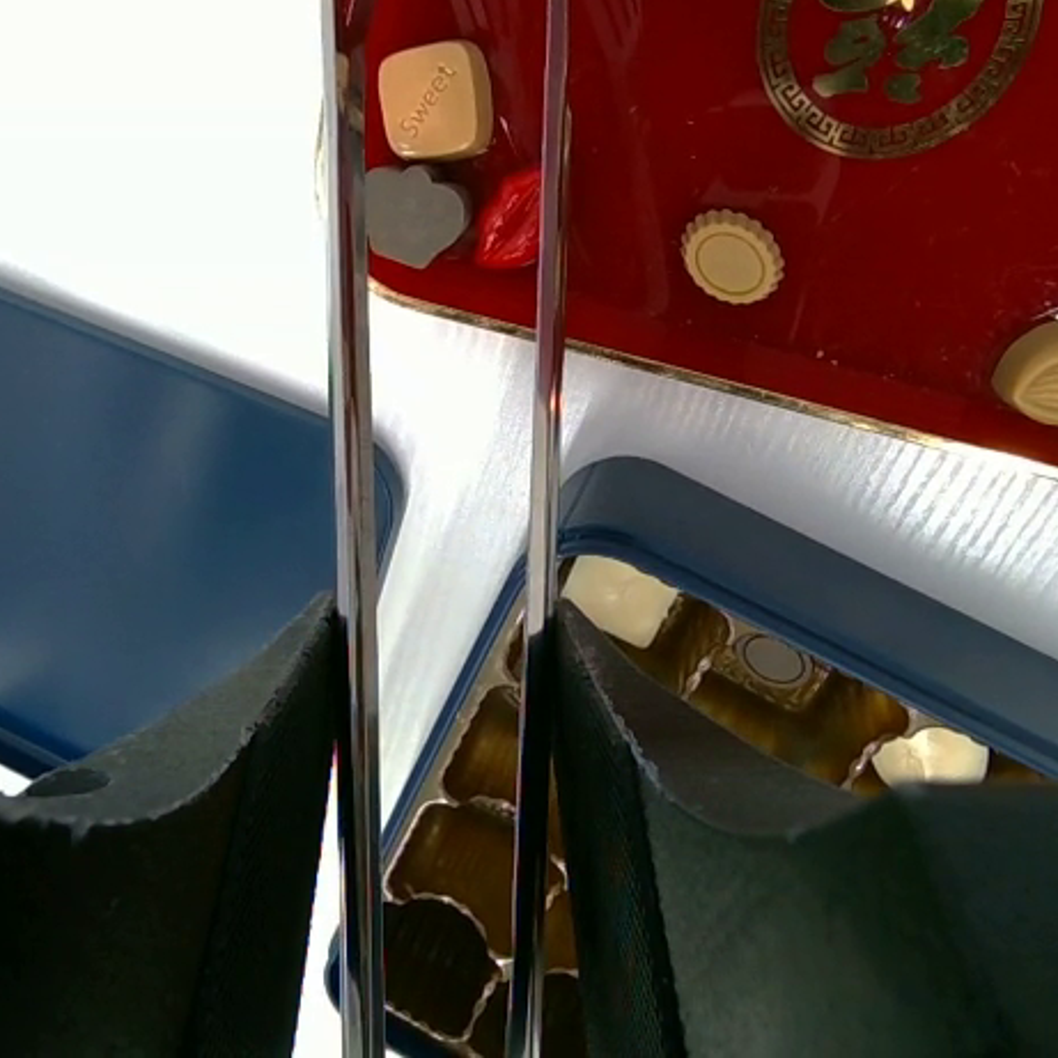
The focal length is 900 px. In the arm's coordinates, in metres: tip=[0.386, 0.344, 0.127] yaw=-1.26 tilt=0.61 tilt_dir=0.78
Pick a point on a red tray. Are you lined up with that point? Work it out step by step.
Red tray: at (944, 219)
Going straight down, the gripper lands at: (566, 451)
Offset right in the picture ≈ 0.083 m
Offset up in the picture ≈ 0.063 m
Picture right, in the arm's axes = (cos(yaw), sin(yaw)) = (cos(-1.26), sin(-1.26)) = (0.306, -0.952)
Picture up, in the arm's axes = (-sin(yaw), cos(yaw)) = (0.952, 0.306)
Move = offset right × picture right + offset up × picture up = 0.083 × (0.306, -0.952) + 0.063 × (0.952, 0.306) = (0.085, -0.060) m
New position = tip + move = (0.386, 0.344) + (0.085, -0.060) = (0.471, 0.284) m
Distance to move = √(0.085² + (-0.060)²) = 0.104 m
Lined up (within 0.02 m)? 0.104 ≥ 0.02, so no
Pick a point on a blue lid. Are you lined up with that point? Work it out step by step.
Blue lid: at (102, 519)
Going straight down, the gripper lands at: (566, 451)
Offset right in the picture ≈ -0.157 m
Offset up in the picture ≈ -0.039 m
Picture right, in the arm's axes = (cos(yaw), sin(yaw)) = (cos(-1.26), sin(-1.26)) = (0.306, -0.952)
Picture up, in the arm's axes = (-sin(yaw), cos(yaw)) = (0.952, 0.306)
Move = offset right × picture right + offset up × picture up = -0.157 × (0.306, -0.952) + (-0.039) × (0.952, 0.306) = (-0.085, 0.138) m
New position = tip + move = (0.386, 0.344) + (-0.085, 0.138) = (0.301, 0.482) m
Distance to move = √((-0.085)² + 0.138²) = 0.162 m
Lined up (within 0.02 m)? 0.162 ≥ 0.02, so no
